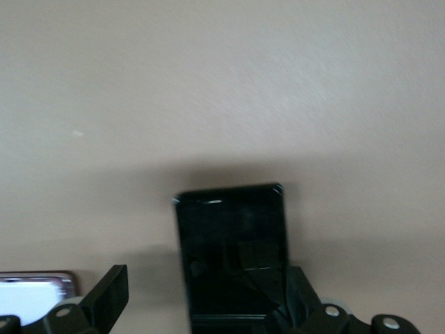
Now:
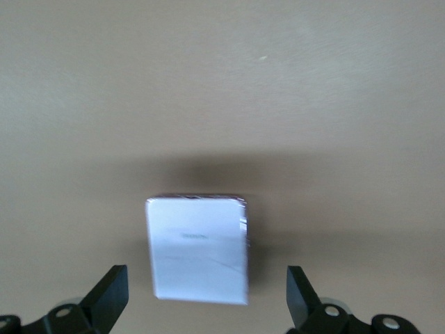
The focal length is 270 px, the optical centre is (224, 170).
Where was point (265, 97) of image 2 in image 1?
[87, 175]
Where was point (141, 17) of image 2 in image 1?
out of view
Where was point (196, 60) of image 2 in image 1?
[16, 140]
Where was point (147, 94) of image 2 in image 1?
out of view
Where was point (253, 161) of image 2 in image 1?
[83, 239]
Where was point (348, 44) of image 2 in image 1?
[161, 121]
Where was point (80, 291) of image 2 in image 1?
out of view
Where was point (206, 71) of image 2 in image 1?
[28, 151]
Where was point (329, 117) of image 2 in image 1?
[151, 194]
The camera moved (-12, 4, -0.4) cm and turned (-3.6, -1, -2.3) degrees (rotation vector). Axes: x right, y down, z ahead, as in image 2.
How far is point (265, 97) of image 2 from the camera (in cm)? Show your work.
Same point in image 1: (87, 175)
Lens distortion: small
With the camera's turn undone = (87, 175) rotated by (3.6, 1, 2.3) degrees = (93, 153)
Disparity in x = 93 - 265 = -172 px
Pixels from centre = 93 - 224 = -131 px
Depth = (focal length * move right - pixels from centre * move ahead) / disparity = (270 * (-12) - (-131) * (-0.4)) / (-172) = (-3240 - 52.4) / (-172) = -3292.4 / (-172) = 19.1 cm
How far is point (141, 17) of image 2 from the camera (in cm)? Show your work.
Same point in image 1: out of view, so can't triangulate
Estimated depth: about 18.9 cm
